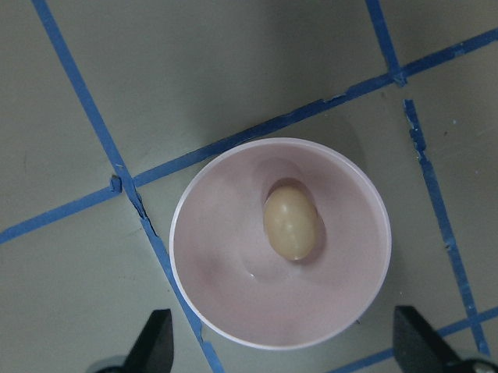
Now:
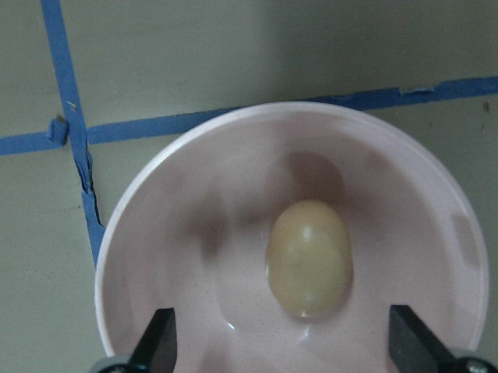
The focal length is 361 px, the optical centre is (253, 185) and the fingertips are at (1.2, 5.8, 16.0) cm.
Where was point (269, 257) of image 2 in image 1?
[266, 229]
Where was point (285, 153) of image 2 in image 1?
[258, 162]
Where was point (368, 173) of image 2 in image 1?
[310, 162]
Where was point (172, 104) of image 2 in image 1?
[181, 149]
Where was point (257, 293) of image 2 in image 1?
[267, 254]
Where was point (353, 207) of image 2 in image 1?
[312, 183]
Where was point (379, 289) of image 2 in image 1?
[341, 230]
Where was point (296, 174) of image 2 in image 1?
[270, 172]
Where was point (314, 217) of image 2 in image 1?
[286, 198]
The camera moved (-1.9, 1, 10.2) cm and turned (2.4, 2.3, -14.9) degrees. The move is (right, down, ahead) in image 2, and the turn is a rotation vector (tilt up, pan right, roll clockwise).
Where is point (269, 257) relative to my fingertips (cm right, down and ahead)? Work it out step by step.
Match in image 1: (266, 229)
Lens distortion: small
Corrected for the turn = (266, 229) rotated by (-2.4, -2.3, 14.9) degrees = (238, 244)
Disparity in x = 238 - 269 = -31 px
Pixels from centre = 238 - 253 = -15 px
Depth = (focal length * move right - pixels from centre * move ahead) / disparity = (361 * (-1.9) - (-15) * 10.2) / (-31) = (-685.9 - (-153)) / (-31) = -532.9 / (-31) = 17.2 cm
Right of the camera = (x - centre x) * depth / focal length = (269 - 253) * 17.2 / 361 = 0.8 cm
Down from the camera = (y - centre y) * depth / focal length = (257 - 185) * 17.2 / 361 = 3.4 cm
From the fingertips = (right, down, depth) - fingertips = (0.8, 3.4, 17.2) - (1.2, 5.8, 16.0) = (-0.4, -2.4, 1.2) cm
Would the fingertips close on that exact spot? no
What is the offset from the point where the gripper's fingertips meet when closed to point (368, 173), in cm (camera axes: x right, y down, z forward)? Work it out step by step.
Match in image 1: (310, 162)
Lens distortion: small
Corrected for the turn = (310, 162) rotated by (-2.4, -2.3, 14.9) degrees = (297, 191)
Disparity in x = 297 - 368 = -71 px
Pixels from centre = 297 - 253 = 44 px
Depth = (focal length * move right - pixels from centre * move ahead) / disparity = (361 * (-1.9) - 44 * 10.2) / (-71) = (-685.9 - 448.8) / (-71) = -1134.7 / (-71) = 16.0 cm
Right of the camera = (x - centre x) * depth / focal length = (368 - 253) * 16.0 / 361 = 5.1 cm
Down from the camera = (y - centre y) * depth / focal length = (173 - 185) * 16.0 / 361 = -0.5 cm
From the fingertips = (right, down, depth) - fingertips = (5.1, -0.5, 16.0) - (1.2, 5.8, 16.0) = (3.9, -6.3, 0.0) cm
Would the fingertips close on that exact spot? no
